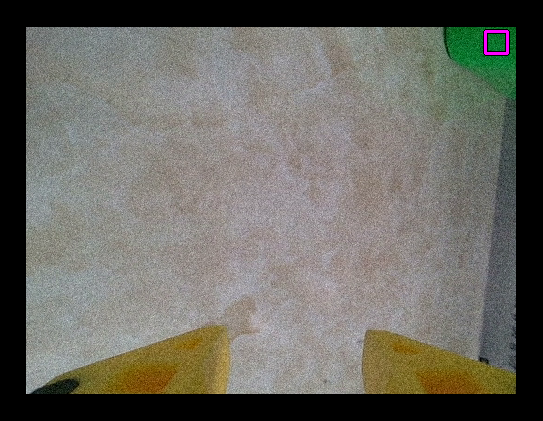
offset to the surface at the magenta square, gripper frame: right 197 mm, up 66 mm, forward 328 mm
